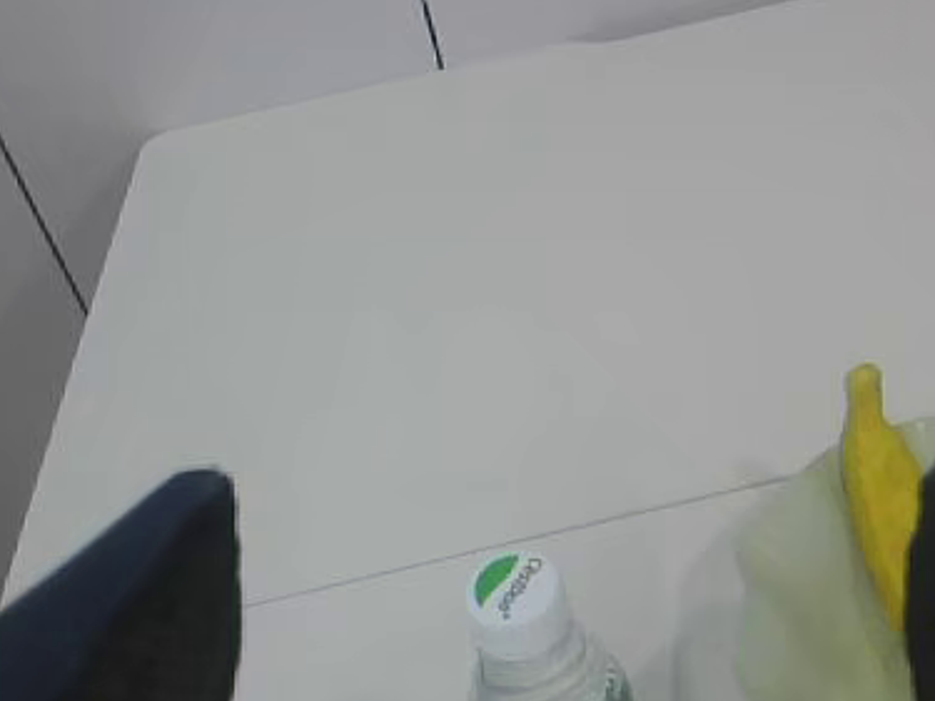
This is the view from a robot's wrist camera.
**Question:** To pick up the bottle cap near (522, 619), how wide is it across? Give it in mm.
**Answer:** 30

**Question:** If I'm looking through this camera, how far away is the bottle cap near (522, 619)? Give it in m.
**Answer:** 0.379

